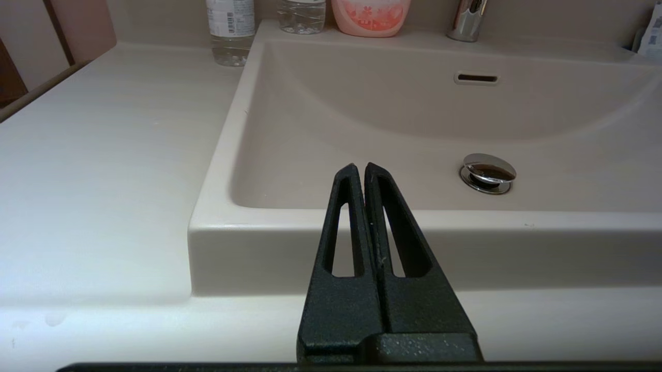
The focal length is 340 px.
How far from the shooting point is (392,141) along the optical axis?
0.471m

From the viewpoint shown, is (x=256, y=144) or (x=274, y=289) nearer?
(x=274, y=289)

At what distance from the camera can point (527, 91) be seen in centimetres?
47.0

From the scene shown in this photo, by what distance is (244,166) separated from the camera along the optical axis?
21.8 centimetres

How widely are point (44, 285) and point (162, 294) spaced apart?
0.226 ft

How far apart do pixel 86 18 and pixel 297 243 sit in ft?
1.770

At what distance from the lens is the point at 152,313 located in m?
0.186

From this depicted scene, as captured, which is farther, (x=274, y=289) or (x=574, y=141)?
(x=574, y=141)

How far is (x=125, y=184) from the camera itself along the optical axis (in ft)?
0.888

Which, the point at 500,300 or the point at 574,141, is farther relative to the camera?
the point at 574,141

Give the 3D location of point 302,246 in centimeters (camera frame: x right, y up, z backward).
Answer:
(-1.4, -2.9, -17.8)

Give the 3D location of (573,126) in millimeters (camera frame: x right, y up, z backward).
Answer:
(357, 94, -487)

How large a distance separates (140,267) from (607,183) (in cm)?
50.4

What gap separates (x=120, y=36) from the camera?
49.6cm

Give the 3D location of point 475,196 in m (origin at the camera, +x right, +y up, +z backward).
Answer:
(0.175, -0.006, -0.402)

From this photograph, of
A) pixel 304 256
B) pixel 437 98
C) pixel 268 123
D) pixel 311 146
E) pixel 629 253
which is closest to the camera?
pixel 304 256

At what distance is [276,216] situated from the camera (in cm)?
17.6

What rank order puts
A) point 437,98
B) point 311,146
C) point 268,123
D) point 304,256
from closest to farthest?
point 304,256
point 268,123
point 311,146
point 437,98

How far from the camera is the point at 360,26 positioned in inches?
17.75

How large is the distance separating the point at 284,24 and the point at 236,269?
368 millimetres

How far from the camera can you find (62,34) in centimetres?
50.3

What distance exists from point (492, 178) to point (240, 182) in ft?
1.051

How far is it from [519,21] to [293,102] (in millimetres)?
396
